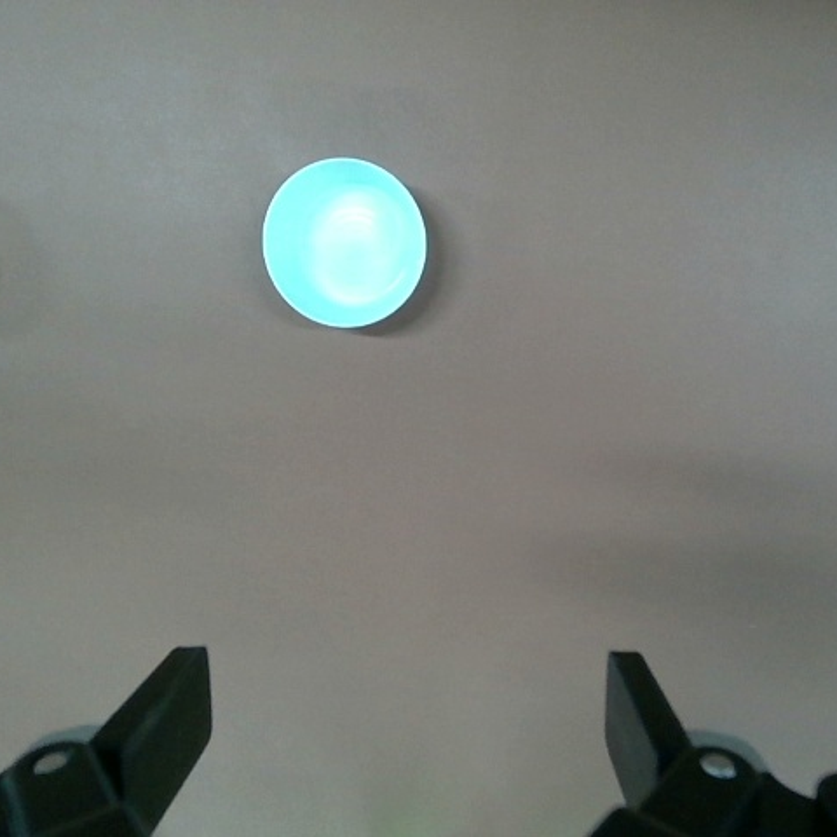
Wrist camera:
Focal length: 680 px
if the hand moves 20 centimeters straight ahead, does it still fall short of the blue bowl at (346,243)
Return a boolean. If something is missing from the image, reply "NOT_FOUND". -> true
